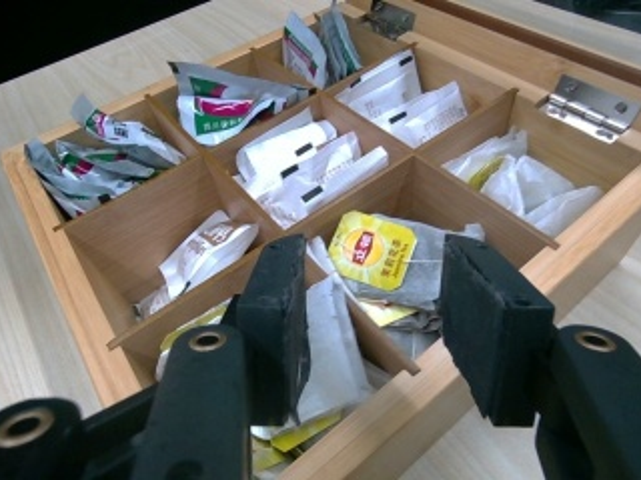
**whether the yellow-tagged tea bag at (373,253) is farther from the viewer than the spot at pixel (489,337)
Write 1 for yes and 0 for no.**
1

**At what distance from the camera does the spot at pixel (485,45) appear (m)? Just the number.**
0.229

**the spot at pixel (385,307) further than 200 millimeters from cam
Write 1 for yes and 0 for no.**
0

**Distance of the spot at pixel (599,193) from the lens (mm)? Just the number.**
187

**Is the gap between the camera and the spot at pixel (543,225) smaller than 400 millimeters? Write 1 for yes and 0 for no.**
1

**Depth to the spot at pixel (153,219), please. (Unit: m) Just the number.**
0.210

